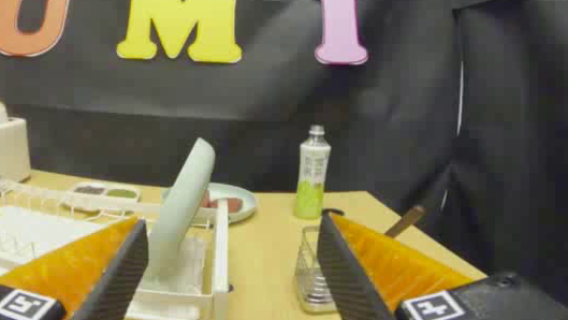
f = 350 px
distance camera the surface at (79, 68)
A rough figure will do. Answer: 79 cm, roughly.
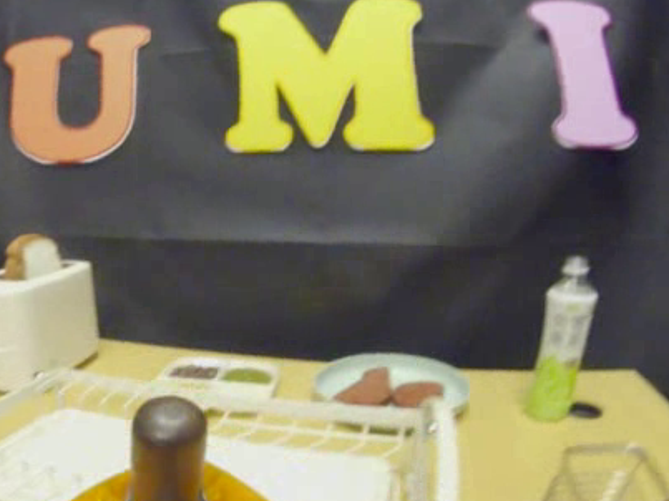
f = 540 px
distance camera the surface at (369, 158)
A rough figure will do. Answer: 87 cm, roughly.
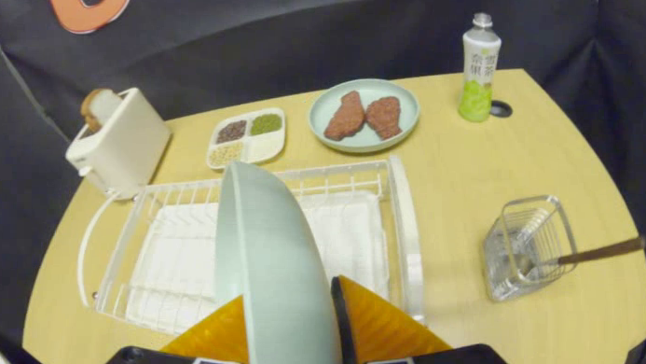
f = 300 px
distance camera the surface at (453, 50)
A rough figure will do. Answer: 63 cm, roughly.
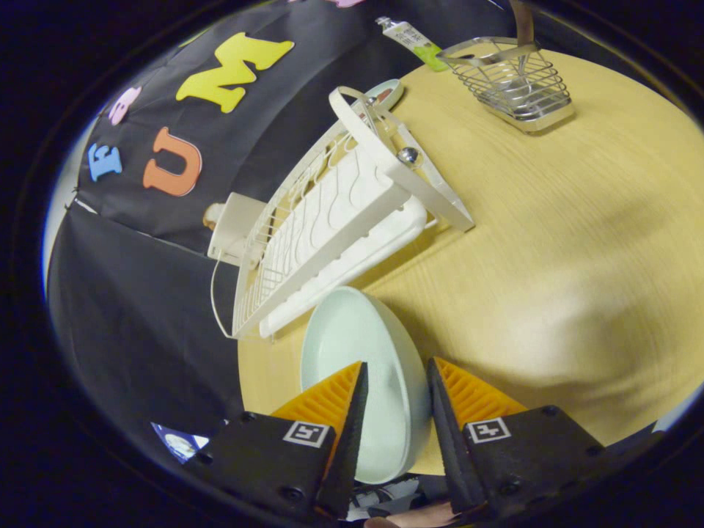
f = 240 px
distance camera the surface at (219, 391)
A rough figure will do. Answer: 75 cm, roughly.
